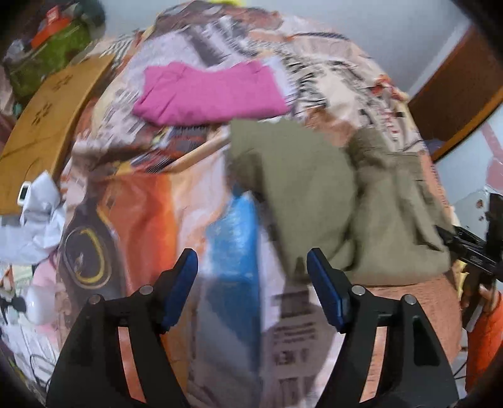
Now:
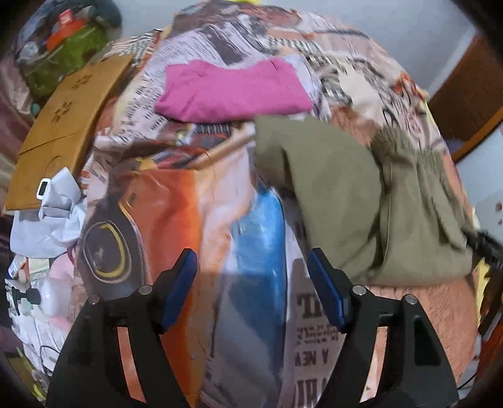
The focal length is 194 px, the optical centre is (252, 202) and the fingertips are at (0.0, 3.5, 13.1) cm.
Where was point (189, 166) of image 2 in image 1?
[165, 170]
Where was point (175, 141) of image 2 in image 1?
[151, 145]
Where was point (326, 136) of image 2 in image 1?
[300, 138]
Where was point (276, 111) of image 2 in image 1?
[253, 114]
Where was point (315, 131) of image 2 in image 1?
[289, 133]
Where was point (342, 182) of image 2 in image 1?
[316, 184]
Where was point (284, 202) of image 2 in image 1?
[258, 205]
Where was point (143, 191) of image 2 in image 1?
[120, 196]
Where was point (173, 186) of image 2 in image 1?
[149, 191]
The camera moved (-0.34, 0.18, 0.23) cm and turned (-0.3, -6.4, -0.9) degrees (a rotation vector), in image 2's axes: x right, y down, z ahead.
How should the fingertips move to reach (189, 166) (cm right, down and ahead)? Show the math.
Same point in image 1: (165, 170)
Lens distortion: small
With the camera's turn undone = (165, 170) rotated by (0.3, 6.4, 0.9) degrees = (190, 169)
Parallax in y = 169 − 166 = 3 px, too small to triangulate
Estimated depth ≈ 22.4 cm
Right of the camera ≈ -7.7 cm
Down from the camera ≈ -4.3 cm
From the fingertips = (right, down, depth) − fingertips = (-7.7, -4.3, 22.4) − (0.0, 3.5, 13.1) = (-7.7, -7.8, 9.3) cm
Would closing now pinch that exact spot? no
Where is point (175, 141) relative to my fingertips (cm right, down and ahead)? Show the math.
Same point in image 1: (151, 145)
Lens distortion: too large to triangulate
Estimated depth ≈ 22.6 cm
Right of the camera ≈ -9.8 cm
Down from the camera ≈ -7.8 cm
From the fingertips = (right, down, depth) − fingertips = (-9.8, -7.8, 22.6) − (0.0, 3.5, 13.1) = (-9.8, -11.3, 9.5) cm
Would closing now pinch that exact spot? no
